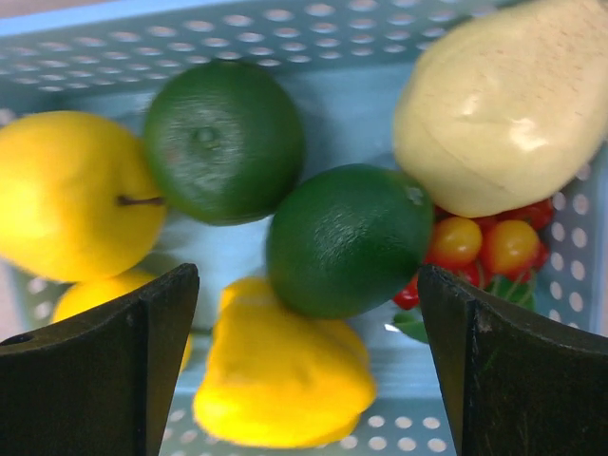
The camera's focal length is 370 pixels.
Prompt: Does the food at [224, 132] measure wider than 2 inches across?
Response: yep

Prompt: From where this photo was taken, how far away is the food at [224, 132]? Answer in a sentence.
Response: The food at [224, 132] sits about 6.0 inches away.

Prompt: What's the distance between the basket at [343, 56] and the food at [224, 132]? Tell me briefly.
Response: Approximately 2.6 inches.

